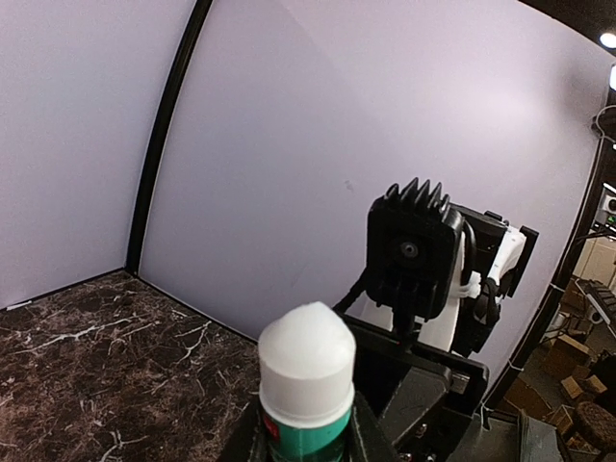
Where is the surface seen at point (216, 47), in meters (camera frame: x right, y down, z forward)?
(-0.209, -0.460, 0.718)

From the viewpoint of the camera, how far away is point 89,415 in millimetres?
364

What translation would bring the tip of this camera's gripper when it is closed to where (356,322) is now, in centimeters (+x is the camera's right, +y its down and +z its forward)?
(2.8, -0.5, 8.0)

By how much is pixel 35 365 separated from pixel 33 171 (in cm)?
35.5

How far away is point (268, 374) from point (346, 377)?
17mm

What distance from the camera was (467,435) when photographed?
557mm

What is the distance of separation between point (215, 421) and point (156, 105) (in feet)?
2.39

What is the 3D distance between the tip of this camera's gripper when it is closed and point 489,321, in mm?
224

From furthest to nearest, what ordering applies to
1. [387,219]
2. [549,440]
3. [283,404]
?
[549,440]
[387,219]
[283,404]

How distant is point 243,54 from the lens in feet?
2.29

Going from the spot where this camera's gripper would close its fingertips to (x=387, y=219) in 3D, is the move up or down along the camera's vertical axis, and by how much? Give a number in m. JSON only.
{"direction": "up", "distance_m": 0.059}

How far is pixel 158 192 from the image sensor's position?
0.83m

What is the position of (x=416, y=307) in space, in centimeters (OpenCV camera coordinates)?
(5.0, 3.2, 13.4)

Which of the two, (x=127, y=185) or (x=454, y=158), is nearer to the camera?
(x=454, y=158)

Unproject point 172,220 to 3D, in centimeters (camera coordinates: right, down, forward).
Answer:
(-33.4, -3.0, 82.3)

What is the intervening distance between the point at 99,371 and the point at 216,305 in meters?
0.39

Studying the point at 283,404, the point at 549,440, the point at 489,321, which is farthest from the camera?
the point at 549,440

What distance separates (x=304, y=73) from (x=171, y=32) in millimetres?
364

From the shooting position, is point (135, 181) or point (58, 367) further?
point (135, 181)

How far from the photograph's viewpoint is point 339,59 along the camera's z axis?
25.14 inches

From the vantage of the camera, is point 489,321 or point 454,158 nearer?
point 489,321

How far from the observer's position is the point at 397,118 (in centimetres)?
62.5

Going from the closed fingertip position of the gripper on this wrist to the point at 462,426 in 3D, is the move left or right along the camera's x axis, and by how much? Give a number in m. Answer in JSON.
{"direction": "right", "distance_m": 0.083}

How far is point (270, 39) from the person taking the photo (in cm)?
67.5

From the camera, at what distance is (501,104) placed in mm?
552

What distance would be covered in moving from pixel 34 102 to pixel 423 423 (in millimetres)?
693

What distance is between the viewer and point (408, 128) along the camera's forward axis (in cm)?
62.1
